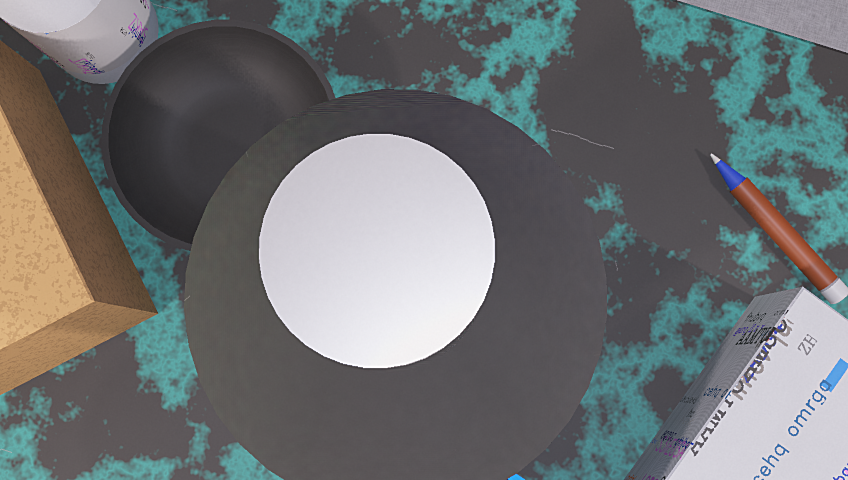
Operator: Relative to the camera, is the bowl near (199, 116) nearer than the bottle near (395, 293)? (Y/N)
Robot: N.
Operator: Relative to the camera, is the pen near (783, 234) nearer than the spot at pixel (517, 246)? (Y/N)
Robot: N.
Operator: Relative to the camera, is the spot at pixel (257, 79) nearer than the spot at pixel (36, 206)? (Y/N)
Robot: N.
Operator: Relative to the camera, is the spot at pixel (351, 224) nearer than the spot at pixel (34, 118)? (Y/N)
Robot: Y.
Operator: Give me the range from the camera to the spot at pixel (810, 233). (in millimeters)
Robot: 437
